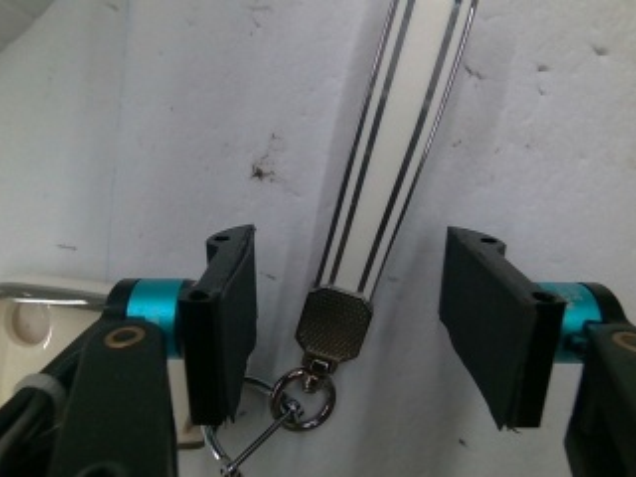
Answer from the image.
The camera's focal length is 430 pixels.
* **the spot at pixel column 58, row 140 depth value:** 11.2 cm
* **the spot at pixel column 227, row 189 depth value:** 11.0 cm
* **the spot at pixel column 368, row 239 depth value:** 10.0 cm
